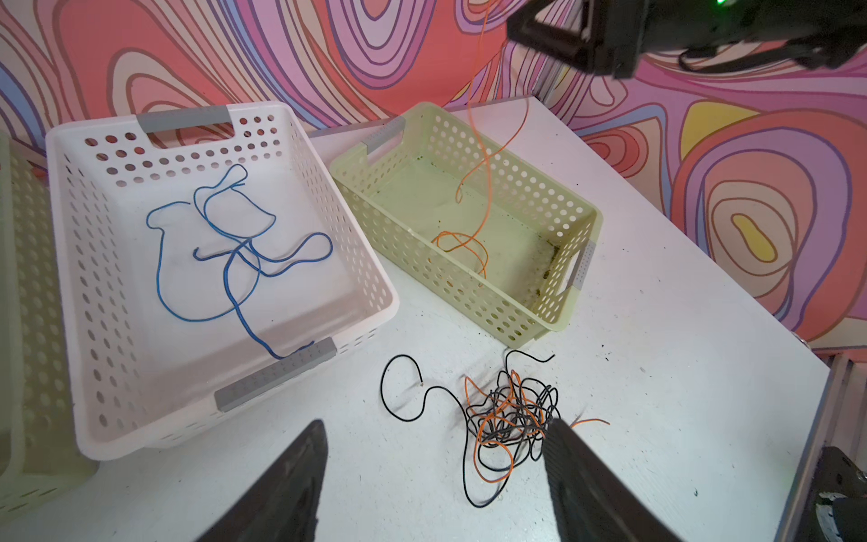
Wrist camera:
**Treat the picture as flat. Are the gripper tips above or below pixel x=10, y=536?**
above

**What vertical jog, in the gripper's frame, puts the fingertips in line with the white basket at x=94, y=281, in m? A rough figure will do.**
down: 0.03

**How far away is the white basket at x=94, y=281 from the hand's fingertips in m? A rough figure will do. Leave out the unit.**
0.31

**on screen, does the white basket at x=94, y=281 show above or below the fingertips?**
above

